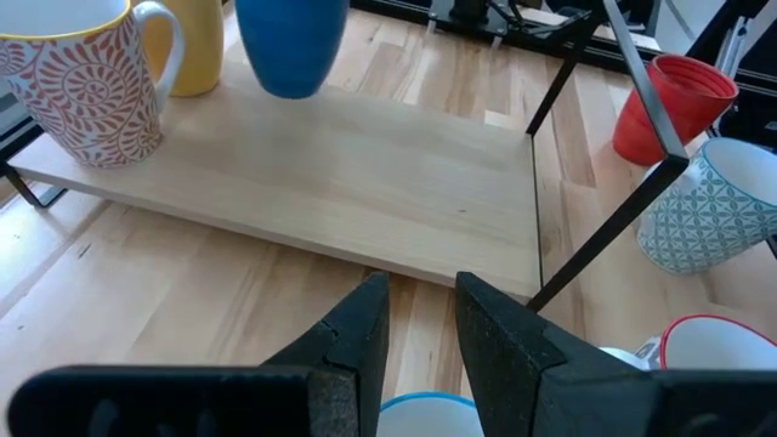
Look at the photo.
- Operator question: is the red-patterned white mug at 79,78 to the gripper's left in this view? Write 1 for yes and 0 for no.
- 1
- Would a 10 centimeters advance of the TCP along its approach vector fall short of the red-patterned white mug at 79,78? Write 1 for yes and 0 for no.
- 1
